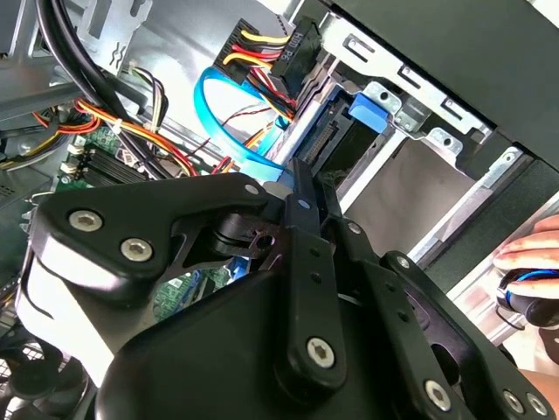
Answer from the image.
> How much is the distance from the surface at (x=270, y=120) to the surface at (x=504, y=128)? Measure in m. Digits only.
0.202
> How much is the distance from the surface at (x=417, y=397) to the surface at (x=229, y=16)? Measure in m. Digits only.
0.289
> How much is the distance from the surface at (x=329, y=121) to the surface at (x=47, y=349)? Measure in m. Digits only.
0.349
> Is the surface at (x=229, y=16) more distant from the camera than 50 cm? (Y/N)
N
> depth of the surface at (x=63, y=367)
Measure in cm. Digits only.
32.8
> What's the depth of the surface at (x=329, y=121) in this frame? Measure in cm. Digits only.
15.8
